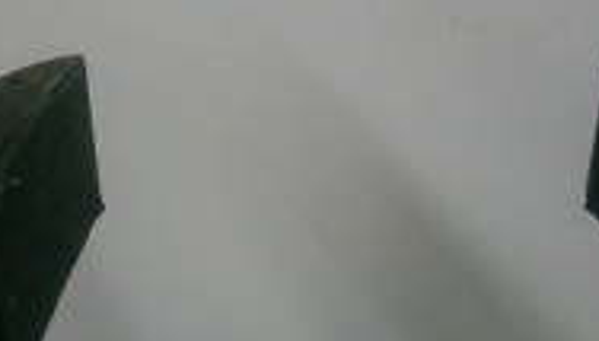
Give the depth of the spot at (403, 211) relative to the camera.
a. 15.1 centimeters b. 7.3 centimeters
a
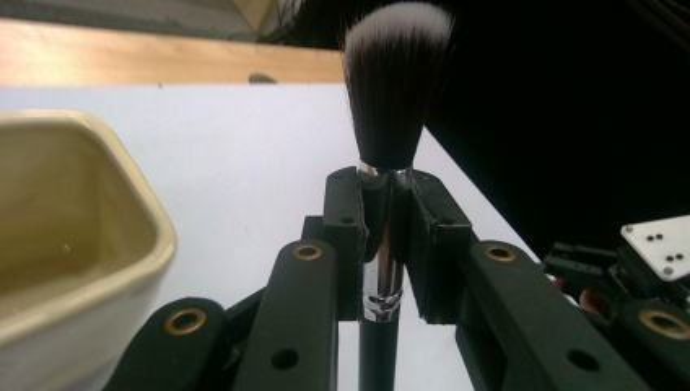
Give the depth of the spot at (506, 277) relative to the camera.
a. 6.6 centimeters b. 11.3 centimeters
a
